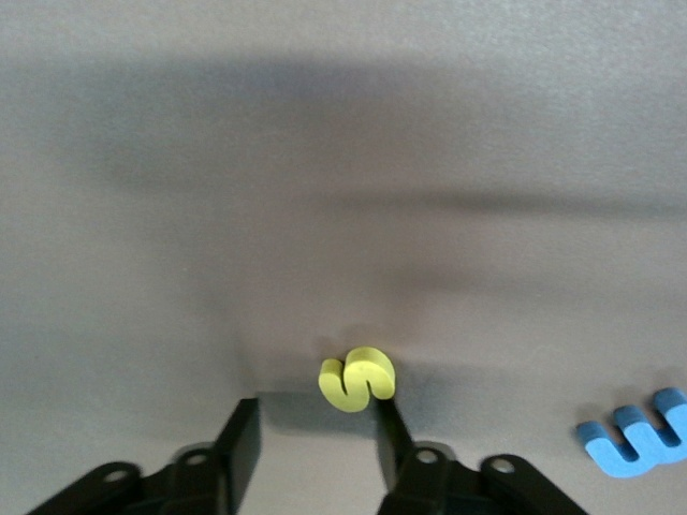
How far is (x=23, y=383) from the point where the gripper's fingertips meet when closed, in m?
0.121

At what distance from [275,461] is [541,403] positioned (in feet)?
0.349

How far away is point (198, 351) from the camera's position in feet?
0.489

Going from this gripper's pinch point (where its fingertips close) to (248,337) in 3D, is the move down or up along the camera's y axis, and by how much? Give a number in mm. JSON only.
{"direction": "up", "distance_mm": 36}

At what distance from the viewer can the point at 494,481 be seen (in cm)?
10.1

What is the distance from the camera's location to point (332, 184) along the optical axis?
0.117m

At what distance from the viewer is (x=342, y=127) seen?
11.0 centimetres

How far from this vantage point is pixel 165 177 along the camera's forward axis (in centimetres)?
12.1

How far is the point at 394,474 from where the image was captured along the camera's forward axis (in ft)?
0.374

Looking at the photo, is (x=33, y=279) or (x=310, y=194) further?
(x=33, y=279)

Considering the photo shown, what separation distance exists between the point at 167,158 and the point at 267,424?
0.343 feet

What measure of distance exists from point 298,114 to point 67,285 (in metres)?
0.102

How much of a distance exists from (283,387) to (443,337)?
0.200 feet

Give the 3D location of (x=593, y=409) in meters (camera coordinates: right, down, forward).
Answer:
(0.085, 0.051, 0.142)

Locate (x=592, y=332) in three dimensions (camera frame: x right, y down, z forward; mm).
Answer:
(76, 22, 129)

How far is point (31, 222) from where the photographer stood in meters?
0.132

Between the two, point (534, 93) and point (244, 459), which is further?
point (244, 459)

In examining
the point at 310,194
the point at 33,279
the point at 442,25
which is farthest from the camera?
the point at 33,279

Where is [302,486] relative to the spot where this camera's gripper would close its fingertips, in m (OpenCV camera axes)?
(-0.009, 0.034, 0.012)

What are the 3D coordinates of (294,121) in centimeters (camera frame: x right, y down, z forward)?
(-1.4, -3.7, 11.0)

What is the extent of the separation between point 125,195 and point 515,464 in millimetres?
134

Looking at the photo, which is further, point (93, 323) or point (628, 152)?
point (93, 323)

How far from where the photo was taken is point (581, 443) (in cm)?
14.9

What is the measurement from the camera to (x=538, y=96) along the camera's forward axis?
0.101 metres

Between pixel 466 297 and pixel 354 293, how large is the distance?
35mm

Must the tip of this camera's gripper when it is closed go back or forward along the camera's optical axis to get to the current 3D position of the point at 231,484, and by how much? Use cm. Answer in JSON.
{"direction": "back", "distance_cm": 4.3}

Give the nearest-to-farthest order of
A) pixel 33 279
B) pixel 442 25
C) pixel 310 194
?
1. pixel 442 25
2. pixel 310 194
3. pixel 33 279
